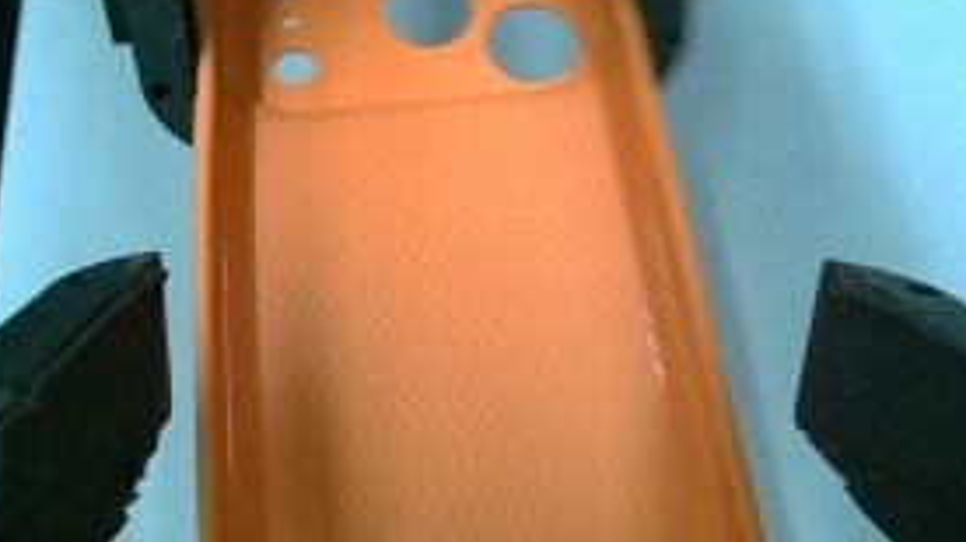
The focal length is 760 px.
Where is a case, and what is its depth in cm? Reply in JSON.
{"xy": [456, 288], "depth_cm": 12.3}
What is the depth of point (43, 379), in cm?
5.9
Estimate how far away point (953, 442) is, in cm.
6.9
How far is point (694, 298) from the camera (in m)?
0.108
